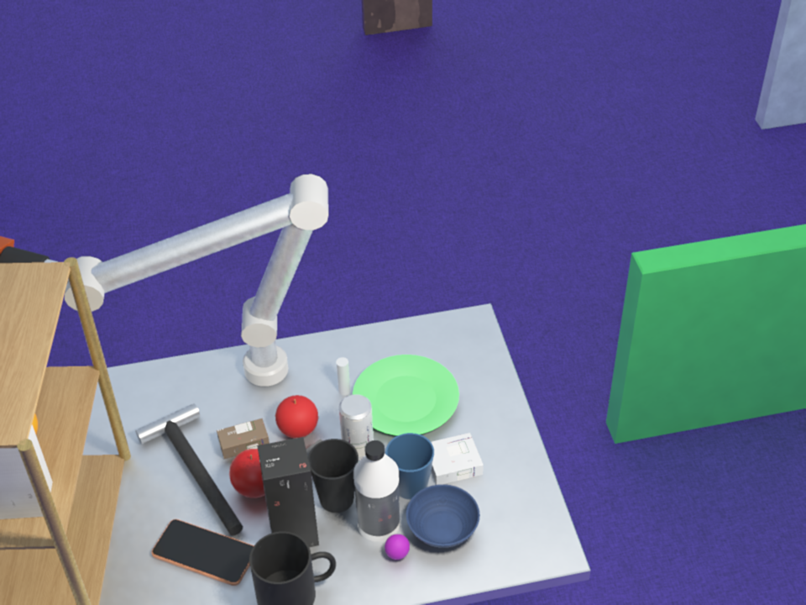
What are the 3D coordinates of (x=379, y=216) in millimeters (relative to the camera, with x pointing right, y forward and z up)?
(-75, 3971, 271)

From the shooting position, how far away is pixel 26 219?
3.989 m

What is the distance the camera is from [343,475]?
2071mm

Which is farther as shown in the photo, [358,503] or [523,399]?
[523,399]

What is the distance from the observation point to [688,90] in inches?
173.61

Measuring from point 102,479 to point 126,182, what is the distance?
7.074 ft

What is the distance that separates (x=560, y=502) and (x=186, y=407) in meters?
0.658

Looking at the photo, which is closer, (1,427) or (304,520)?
(1,427)

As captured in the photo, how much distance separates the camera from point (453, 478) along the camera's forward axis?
2.088 meters

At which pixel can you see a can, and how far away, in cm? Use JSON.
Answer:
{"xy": [356, 422], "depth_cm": 202.9}

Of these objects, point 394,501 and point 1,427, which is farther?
point 394,501

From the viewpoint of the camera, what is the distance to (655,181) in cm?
406.8

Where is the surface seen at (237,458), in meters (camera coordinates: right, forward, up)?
(-0.270, 2.052, -0.253)

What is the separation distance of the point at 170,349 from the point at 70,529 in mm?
1575

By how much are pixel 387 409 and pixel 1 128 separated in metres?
2.636

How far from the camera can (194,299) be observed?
3.724 metres

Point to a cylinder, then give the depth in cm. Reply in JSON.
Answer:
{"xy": [343, 376], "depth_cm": 219.5}

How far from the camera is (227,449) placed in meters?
2.122

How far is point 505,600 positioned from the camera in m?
2.995
